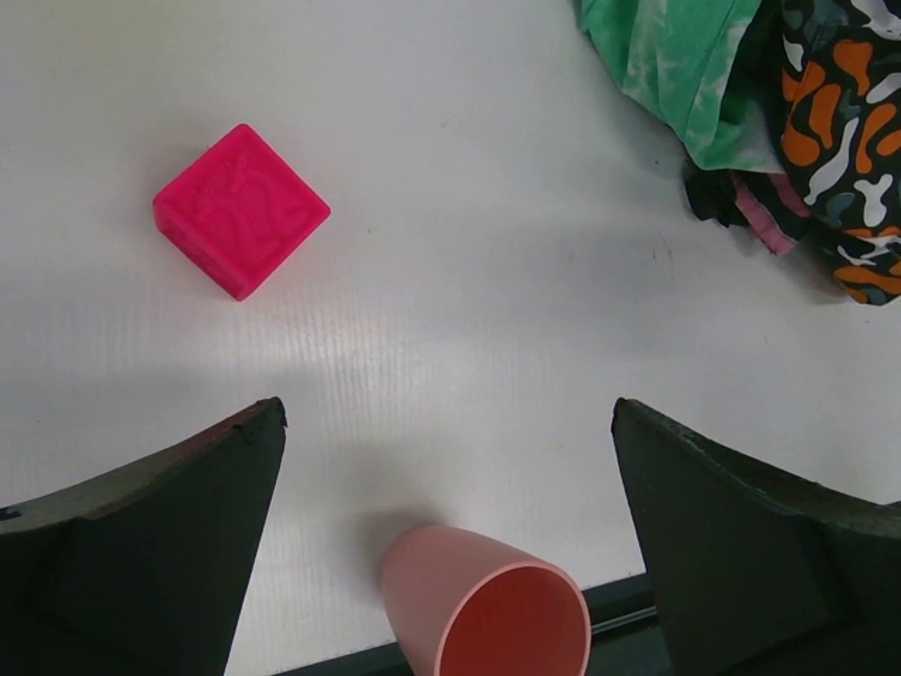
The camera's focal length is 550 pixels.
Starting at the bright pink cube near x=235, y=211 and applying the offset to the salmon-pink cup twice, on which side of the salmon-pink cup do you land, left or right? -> right
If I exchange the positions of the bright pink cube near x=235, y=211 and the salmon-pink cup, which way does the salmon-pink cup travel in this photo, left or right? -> left
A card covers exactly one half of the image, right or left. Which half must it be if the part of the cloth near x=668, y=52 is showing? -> left
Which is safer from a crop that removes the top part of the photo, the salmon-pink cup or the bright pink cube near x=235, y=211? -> the salmon-pink cup
